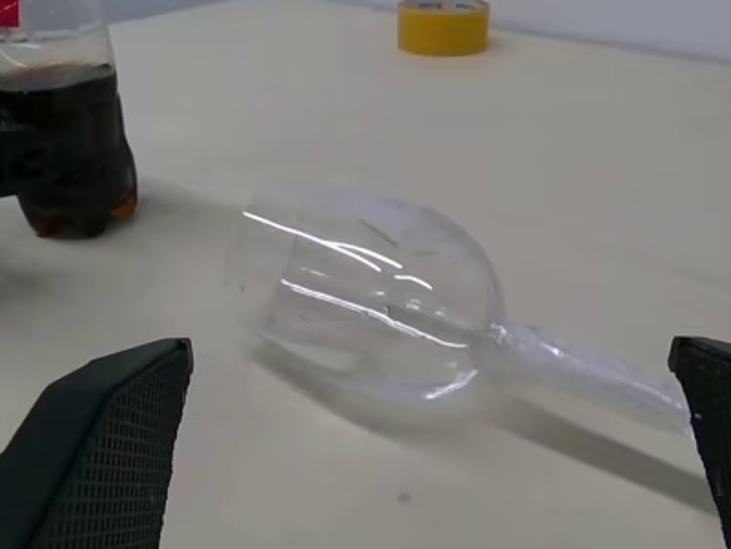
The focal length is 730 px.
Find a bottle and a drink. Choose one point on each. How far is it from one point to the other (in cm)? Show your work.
Bottle: pixel (37, 28), depth ≈ 32.7 cm
Drink: pixel (70, 101), depth ≈ 34.5 cm
Gap across the image ≈ 3.0 cm
Depth gap = 34.5 - 32.7 = 1.8 cm
Straight-line distance = √(gap across the image² + depth gap²) = √(3.0² + 1.8²) = 3.5 cm
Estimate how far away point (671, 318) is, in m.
0.33
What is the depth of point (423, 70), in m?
0.69
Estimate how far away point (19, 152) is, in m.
0.34
